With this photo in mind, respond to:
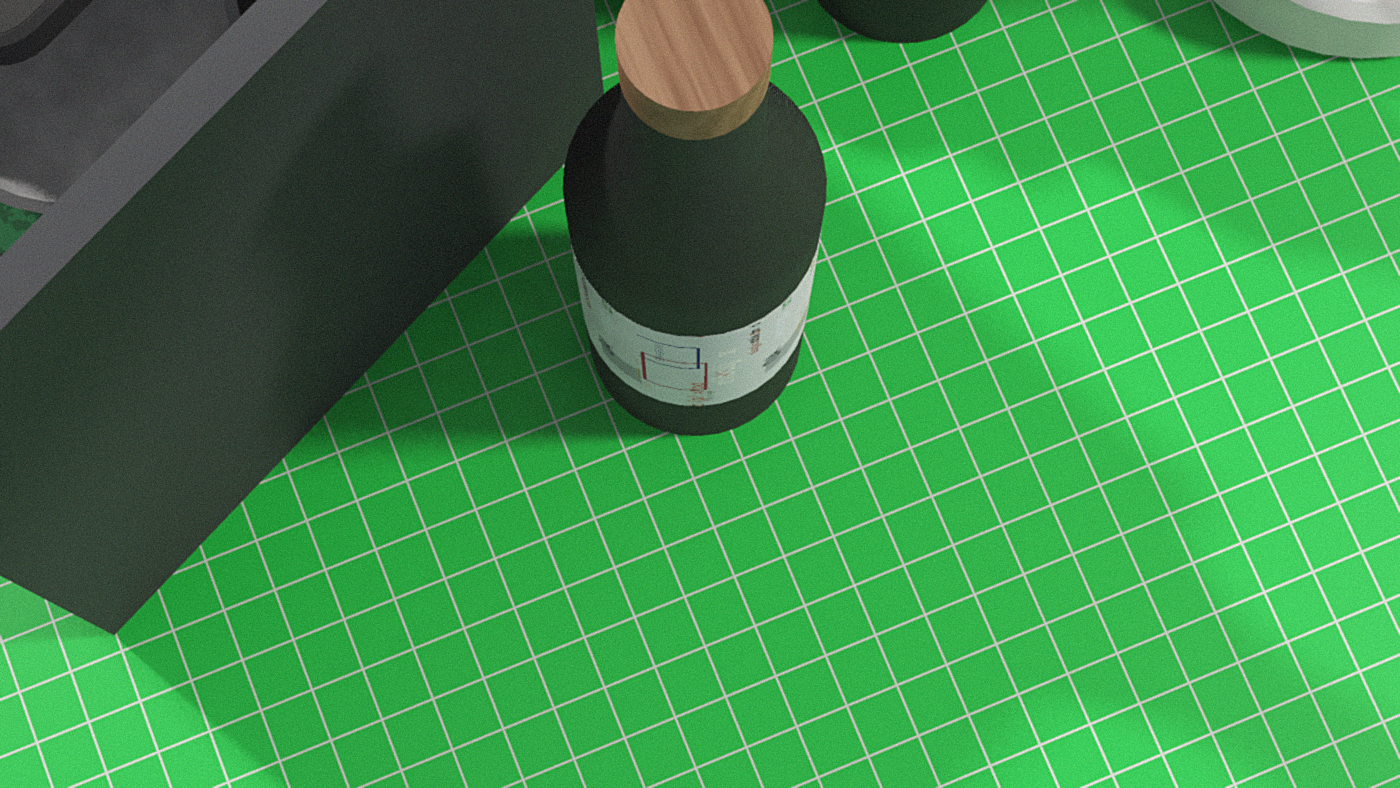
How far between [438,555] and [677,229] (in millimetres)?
185

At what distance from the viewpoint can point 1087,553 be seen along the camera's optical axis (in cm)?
67.7

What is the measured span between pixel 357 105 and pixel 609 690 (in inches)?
8.02

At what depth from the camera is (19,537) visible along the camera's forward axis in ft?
1.82

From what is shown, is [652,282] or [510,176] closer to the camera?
[652,282]

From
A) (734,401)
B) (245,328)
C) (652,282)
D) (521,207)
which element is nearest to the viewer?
(652,282)

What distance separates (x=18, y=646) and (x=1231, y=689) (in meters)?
0.33

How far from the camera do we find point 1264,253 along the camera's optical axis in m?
0.70

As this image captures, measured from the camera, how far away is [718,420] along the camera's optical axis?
66.7 centimetres

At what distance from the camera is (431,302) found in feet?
2.27

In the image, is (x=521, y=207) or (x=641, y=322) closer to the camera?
(x=641, y=322)

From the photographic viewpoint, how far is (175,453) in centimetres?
60.2

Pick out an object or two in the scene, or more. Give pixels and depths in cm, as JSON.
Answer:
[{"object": "bottle", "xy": [694, 217], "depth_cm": 51.9}]

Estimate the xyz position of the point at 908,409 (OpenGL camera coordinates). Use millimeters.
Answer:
(58, -4, -686)

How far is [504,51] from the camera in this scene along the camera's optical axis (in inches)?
23.13

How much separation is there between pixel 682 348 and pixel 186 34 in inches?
5.44

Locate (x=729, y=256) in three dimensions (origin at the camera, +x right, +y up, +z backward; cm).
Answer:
(0.6, 3.0, -53.4)

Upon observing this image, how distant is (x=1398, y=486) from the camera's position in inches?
26.82
